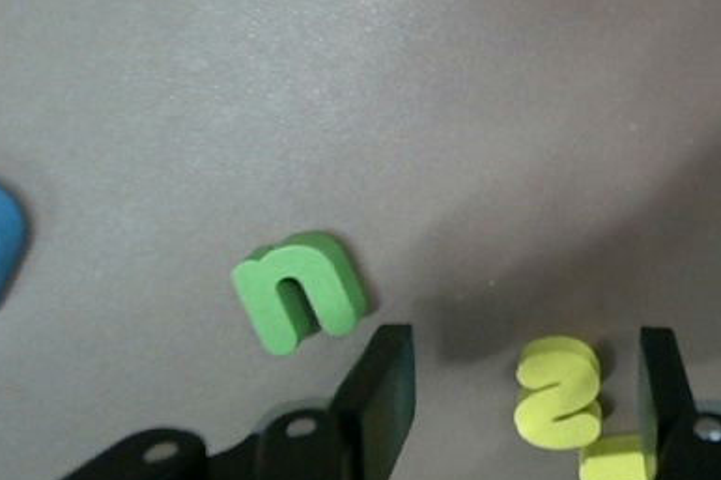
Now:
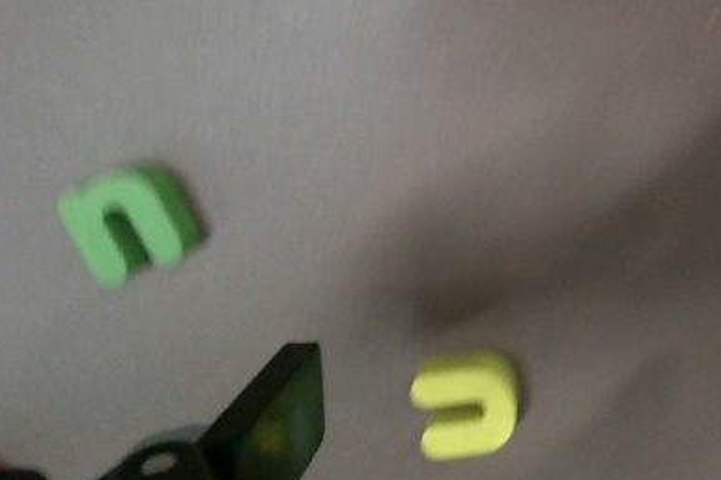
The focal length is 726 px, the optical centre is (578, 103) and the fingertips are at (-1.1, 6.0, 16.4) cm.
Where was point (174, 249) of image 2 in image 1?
[347, 316]
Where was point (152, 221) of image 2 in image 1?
[323, 286]
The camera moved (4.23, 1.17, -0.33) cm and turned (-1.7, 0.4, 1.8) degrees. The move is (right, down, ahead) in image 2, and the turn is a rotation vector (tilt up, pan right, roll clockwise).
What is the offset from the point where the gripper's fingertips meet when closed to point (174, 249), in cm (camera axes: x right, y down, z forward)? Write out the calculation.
Match in image 1: (347, 316)
Lens distortion: small
Without the rotation = (347, 316) rotated by (1.7, -0.4, -1.8) degrees = (350, 300)
Disparity in x = 350 - 174 = 176 px
Pixels from centre = 350 - 578 = -228 px
Depth = (focal length * move right - pixels from centre * move ahead) / disparity = (726 * 4.23 - (-228) * (-0.33)) / 176 = (3070.98 - 75.24) / 176 = 2995.74 / 176 = 17.0 cm
Right of the camera ≈ -9.6 cm
Down from the camera ≈ 3.5 cm
Offset = (right, down, depth) - fingertips = (-9.6, 3.5, 17.0) - (-1.1, 6.0, 16.4) = (-8.5, -2.5, 0.6) cm
Between the fingers? no
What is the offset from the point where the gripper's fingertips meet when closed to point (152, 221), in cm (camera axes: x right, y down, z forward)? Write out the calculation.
Match in image 1: (323, 286)
Lens distortion: small
Without the rotation = (323, 286) rotated by (1.7, -0.4, -1.8) degrees = (325, 272)
Disparity in x = 325 - 152 = 173 px
Pixels from centre = 325 - 578 = -253 px
Depth = (focal length * move right - pixels from centre * move ahead) / disparity = (726 * 4.23 - (-253) * (-0.33)) / 173 = (3070.98 - 83.49) / 173 = 2987.49 / 173 = 17.3 cm
Right of the camera = (x - centre x) * depth / focal length = (152 - 578) * 17.3 / 726 = -10.2 cm
Down from the camera = (y - centre y) * depth / focal length = (221 - 103) * 17.3 / 726 = 2.8 cm
Offset = (right, down, depth) - fingertips = (-10.2, 2.8, 17.3) - (-1.1, 6.0, 16.4) = (-9.1, -3.2, 0.9) cm
Between the fingers? no
